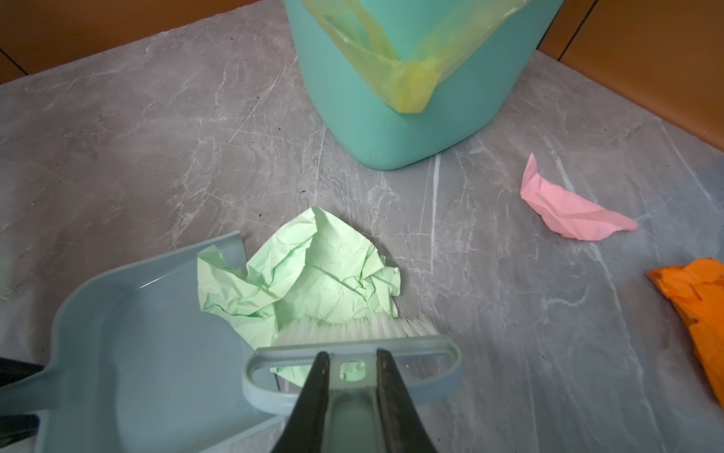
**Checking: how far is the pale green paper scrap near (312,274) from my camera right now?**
18.6 cm.

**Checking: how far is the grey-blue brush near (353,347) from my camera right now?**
9.7 cm.

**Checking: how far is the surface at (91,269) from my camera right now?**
20.8 cm.

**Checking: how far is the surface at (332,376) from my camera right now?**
8.0 cm.

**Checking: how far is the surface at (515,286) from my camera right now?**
19.4 cm.

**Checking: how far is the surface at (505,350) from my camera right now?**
17.4 cm.

